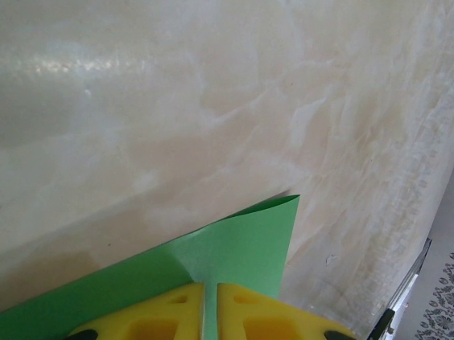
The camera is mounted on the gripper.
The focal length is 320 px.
Q: What's the spacing between the jaw tips and the sheet near 245,244? (in centimetres)
A: 2.0 cm
